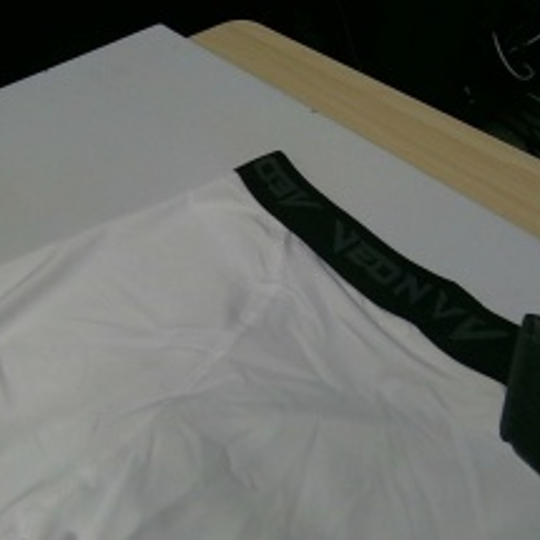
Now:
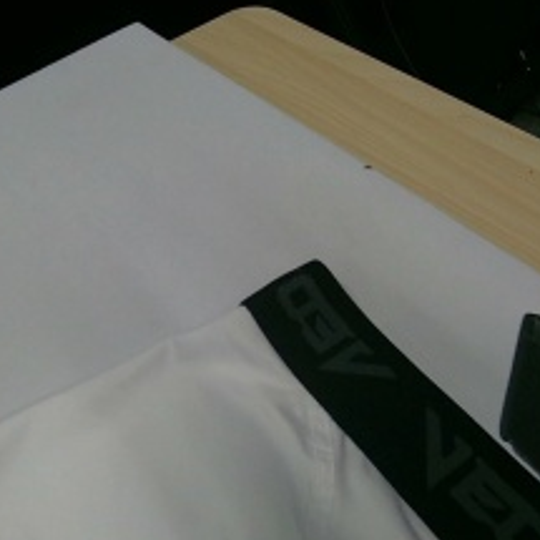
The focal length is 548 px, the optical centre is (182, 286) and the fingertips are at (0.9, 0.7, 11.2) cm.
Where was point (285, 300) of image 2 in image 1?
[259, 169]
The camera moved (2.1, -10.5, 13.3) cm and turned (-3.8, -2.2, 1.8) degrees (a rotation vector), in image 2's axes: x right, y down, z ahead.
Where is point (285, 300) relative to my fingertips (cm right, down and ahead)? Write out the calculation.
In image 1: (259, 169)
Lens distortion: small
Without the rotation = (259, 169) rotated by (3.8, 2.2, -1.8) degrees = (278, 127)
Disparity in y = 127 - 300 = -173 px
Pixels from centre = 127 - 286 = -159 px
Depth = (focal length * move down - pixels from centre * move ahead) / disparity = (548 * (-10.5) - (-159) * 13.3) / (-173) = (-5754 - (-2114.7)) / (-173) = -3639.3 / (-173) = 21.0 cm
Right of the camera = (x - centre x) * depth / focal length = (285 - 182) * 21.0 / 548 = 3.9 cm
Down from the camera = (y - centre y) * depth / focal length = (300 - 286) * 21.0 / 548 = 0.5 cm
From the fingertips = (right, down, depth) - fingertips = (3.9, 0.5, 21.0) - (0.9, 0.7, 11.2) = (3.0, -0.2, 9.8) cm
Between the fingers? no
